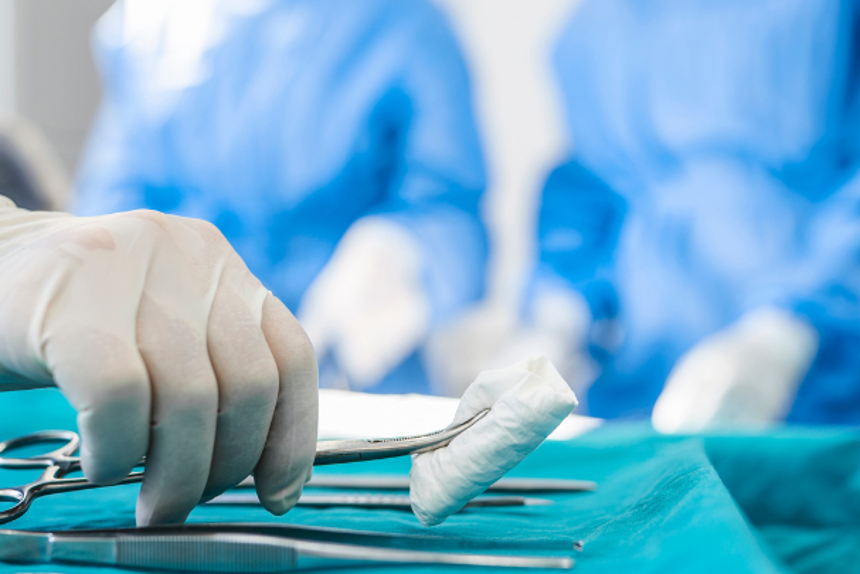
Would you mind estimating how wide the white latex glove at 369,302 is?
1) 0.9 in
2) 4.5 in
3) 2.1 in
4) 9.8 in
2
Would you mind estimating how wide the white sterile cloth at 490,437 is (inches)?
0.9 in
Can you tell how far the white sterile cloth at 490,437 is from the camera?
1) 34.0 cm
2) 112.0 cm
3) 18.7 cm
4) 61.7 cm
1
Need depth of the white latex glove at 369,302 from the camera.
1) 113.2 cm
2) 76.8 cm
1
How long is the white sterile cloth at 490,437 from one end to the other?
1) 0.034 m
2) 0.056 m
2
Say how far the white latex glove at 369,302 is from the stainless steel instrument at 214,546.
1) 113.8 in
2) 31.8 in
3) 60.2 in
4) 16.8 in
2
